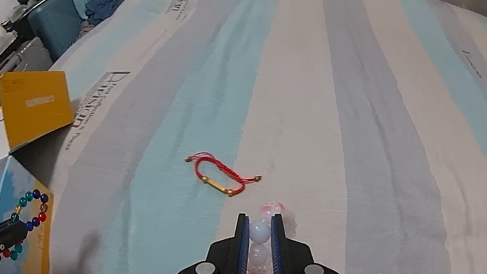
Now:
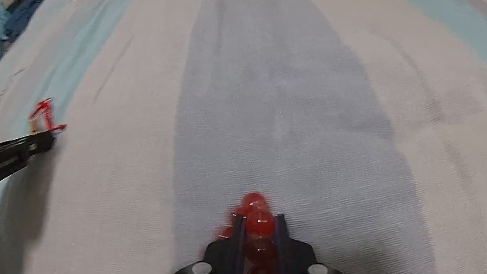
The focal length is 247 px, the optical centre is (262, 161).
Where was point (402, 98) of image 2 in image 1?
[454, 221]
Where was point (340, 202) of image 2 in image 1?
[419, 273]
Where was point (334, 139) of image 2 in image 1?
[421, 242]
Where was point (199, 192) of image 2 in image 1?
[359, 260]
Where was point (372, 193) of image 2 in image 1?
[431, 271]
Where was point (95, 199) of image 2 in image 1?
hidden
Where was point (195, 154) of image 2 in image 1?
[357, 238]
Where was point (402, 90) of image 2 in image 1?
[455, 216]
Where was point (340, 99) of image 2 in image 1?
[426, 218]
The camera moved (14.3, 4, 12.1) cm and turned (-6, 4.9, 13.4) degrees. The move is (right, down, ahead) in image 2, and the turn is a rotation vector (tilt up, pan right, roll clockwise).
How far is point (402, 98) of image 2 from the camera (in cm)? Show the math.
In image 1: (454, 221)
Lens distortion: too large to triangulate
Depth ≈ 15.8 cm
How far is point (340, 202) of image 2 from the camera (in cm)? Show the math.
In image 1: (419, 273)
Lens distortion: too large to triangulate
Depth ≈ 12.9 cm
